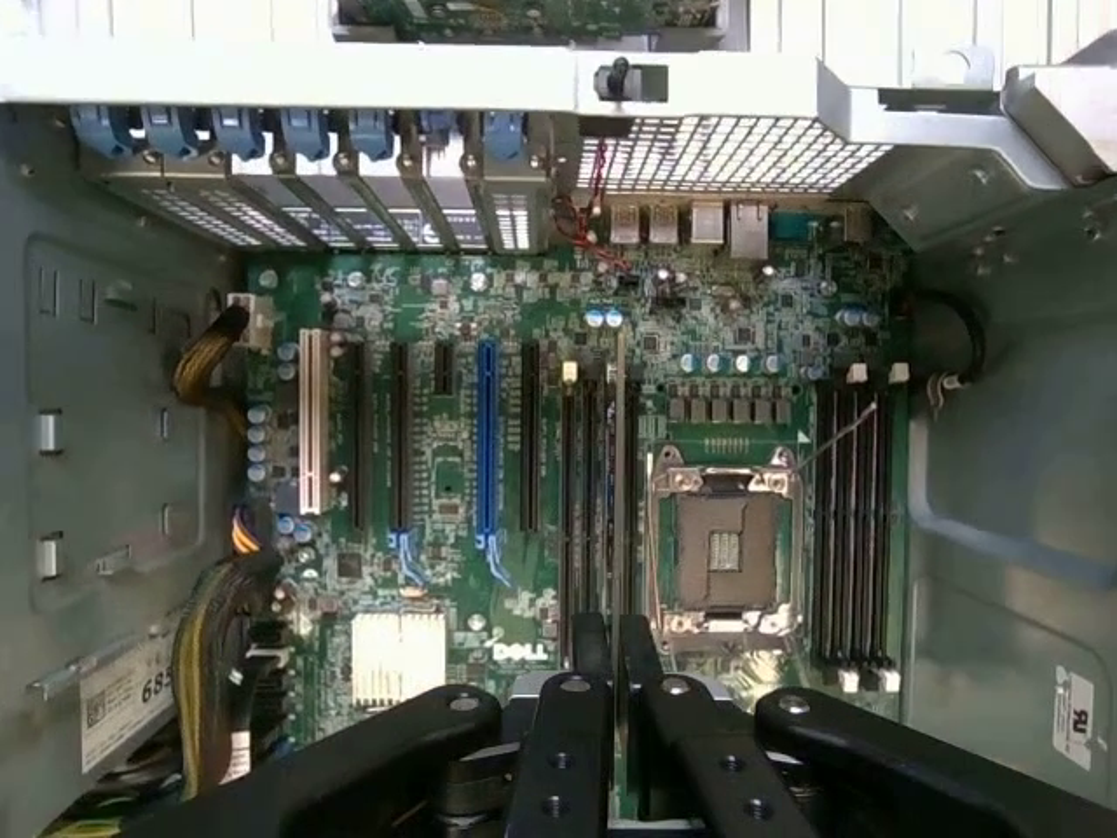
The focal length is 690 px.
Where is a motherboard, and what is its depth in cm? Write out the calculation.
Pixel: (501, 446)
Endpoints: (246, 490), (903, 458)
Apparent span = √((903 - 246)² + (490 - 458)²) = 658 px
Physical span ≈ 32.2 cm
Distance = focal length × physical span / apparent span = 690 × 32.2 / 658 = 33.8 cm
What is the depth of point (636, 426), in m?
0.328
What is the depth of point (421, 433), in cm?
33.3
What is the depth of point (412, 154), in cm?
22.0
